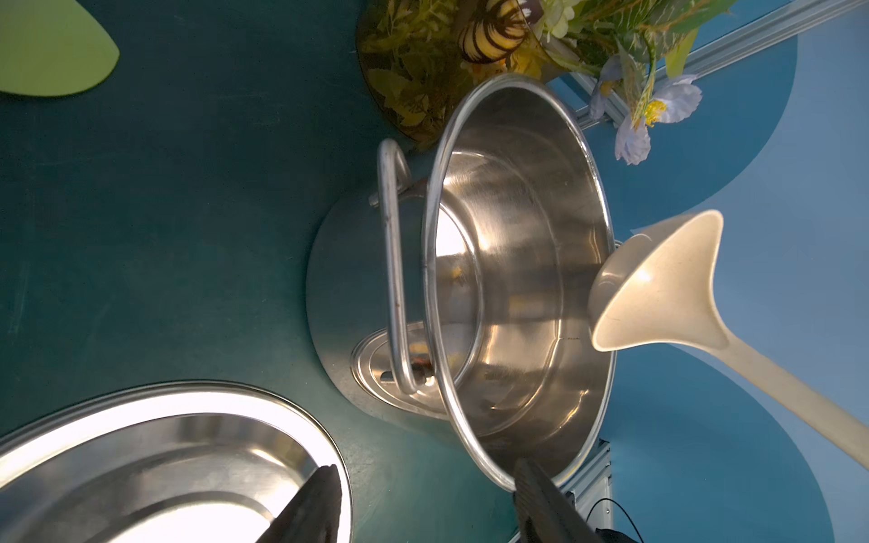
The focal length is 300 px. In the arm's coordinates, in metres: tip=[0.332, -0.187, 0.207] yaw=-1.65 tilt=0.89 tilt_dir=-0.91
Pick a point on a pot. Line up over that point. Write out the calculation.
Pot: pixel (472, 253)
Spot straight below the gripper: (261, 365)
Error right in the picture ≈ 0.238 m
Error up in the picture ≈ 0.107 m
Picture right, in the arm's axes = (cos(yaw), sin(yaw)) = (cos(-1.65), sin(-1.65)) = (-0.079, -0.997)
Picture up, in the arm's axes = (-sin(yaw), cos(yaw)) = (0.997, -0.079)
Move = error right * picture right + error up * picture up = 0.238 * (-0.079, -0.997) + 0.107 * (0.997, -0.079) = (0.088, -0.246) m
Goal = tip + move = (0.332, -0.187) + (0.088, -0.246) = (0.420, -0.433) m
Length of the move = sqrt(0.088^2 + (-0.246)^2) = 0.261 m
Lined up already (within 0.02 m)? 0.261 >= 0.02, so no
